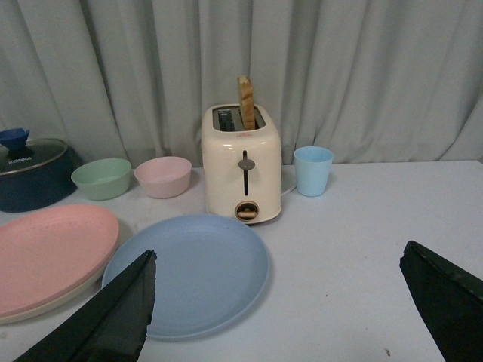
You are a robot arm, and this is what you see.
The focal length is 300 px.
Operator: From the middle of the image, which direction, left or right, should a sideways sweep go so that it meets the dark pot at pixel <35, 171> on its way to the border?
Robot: left
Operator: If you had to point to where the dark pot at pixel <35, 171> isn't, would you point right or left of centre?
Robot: right
